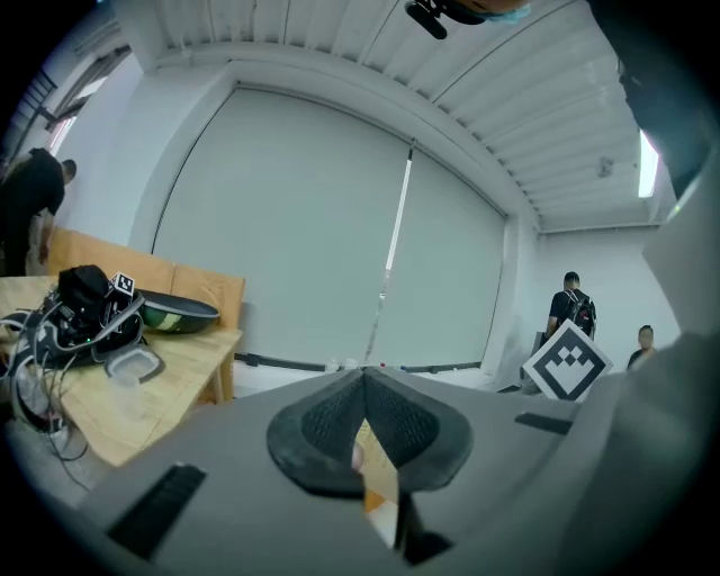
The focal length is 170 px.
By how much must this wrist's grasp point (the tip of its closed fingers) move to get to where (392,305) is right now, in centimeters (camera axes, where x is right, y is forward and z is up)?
(22.7, 124.6, -8.3)

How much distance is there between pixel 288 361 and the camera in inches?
43.85

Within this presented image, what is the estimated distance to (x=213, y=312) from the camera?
2.166 ft

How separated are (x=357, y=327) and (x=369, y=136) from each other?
164.5cm

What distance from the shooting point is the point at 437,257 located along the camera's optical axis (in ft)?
4.950

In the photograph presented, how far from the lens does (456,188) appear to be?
159.9cm

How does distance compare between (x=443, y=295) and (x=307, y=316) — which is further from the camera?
(x=443, y=295)

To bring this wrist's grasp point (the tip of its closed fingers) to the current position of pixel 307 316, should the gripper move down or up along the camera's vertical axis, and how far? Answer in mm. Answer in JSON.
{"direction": "down", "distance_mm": 141}

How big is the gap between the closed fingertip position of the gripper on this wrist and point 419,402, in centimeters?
4.7

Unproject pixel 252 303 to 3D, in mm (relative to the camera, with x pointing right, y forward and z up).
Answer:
(-731, 1006, -96)

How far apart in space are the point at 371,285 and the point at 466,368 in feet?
5.634

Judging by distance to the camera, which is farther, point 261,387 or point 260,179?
point 260,179

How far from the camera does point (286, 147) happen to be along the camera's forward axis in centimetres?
98.8

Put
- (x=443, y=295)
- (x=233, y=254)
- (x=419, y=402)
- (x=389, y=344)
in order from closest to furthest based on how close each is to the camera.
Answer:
(x=419, y=402) → (x=233, y=254) → (x=389, y=344) → (x=443, y=295)

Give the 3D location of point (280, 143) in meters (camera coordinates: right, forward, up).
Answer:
(-0.619, 0.970, 1.094)

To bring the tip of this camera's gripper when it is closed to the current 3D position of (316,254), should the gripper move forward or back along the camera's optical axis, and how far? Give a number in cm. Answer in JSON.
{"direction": "forward", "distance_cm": 102.0}

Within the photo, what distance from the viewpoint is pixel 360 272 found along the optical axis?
1.247 m

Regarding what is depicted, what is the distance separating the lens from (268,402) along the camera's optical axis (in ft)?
0.210

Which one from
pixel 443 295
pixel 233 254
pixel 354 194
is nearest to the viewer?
pixel 233 254

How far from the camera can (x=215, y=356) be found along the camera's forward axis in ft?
1.543

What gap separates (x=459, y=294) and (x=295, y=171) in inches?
73.35

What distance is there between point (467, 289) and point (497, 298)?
29.83 inches

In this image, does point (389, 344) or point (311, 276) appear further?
point (389, 344)

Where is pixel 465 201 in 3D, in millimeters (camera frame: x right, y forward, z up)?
(1175, 1658, 1001)

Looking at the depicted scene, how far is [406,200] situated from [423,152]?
2.199 ft

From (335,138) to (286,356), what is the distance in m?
1.726

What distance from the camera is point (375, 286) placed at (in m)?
1.294
